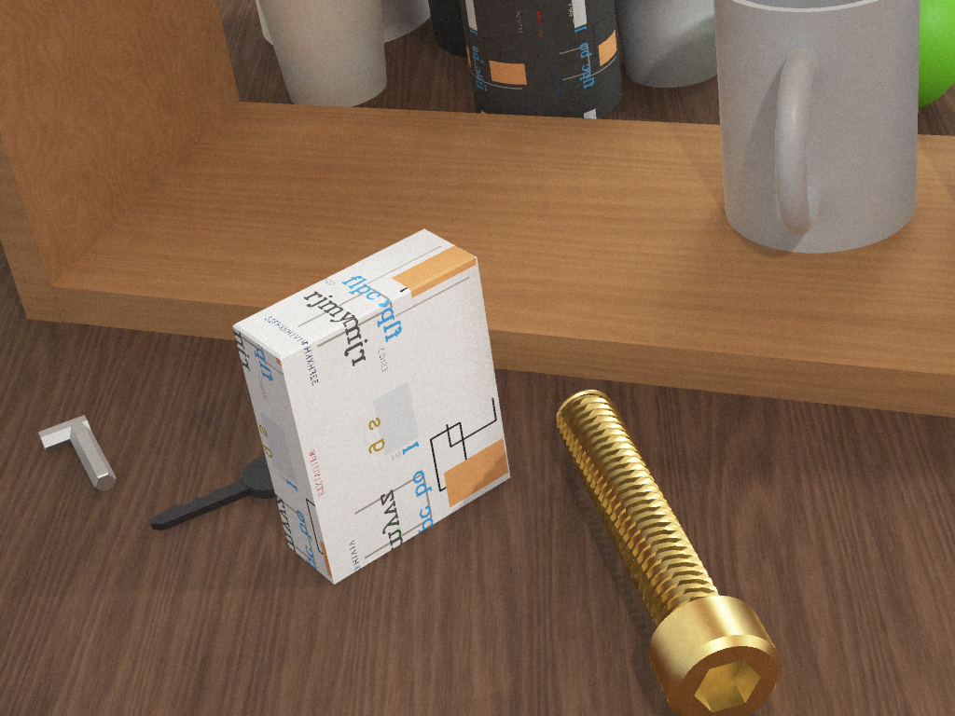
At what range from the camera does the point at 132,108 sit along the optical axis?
68.0 cm

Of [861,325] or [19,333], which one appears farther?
[19,333]

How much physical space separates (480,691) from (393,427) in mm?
83

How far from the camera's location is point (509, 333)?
57.3cm

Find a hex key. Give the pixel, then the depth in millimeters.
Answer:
(83, 447), 565 millimeters

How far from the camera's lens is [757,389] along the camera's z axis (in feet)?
1.801

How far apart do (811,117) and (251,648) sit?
0.835ft

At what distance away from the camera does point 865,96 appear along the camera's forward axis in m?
0.555

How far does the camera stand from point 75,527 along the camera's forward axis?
0.541m

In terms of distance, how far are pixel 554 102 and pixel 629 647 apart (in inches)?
12.29

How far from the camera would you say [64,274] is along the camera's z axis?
25.46 inches

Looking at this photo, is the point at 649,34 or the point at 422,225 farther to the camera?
the point at 649,34

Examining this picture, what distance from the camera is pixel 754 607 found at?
18.47 inches

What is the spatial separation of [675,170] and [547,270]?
0.274ft

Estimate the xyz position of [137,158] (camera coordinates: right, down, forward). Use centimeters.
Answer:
(-14.0, -8.2, 68.7)

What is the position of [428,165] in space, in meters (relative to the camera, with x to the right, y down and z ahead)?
(-0.020, -0.079, 0.682)

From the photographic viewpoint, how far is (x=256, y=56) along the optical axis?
841mm

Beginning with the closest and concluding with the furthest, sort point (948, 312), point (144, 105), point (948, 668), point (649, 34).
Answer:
point (948, 668) < point (948, 312) < point (144, 105) < point (649, 34)
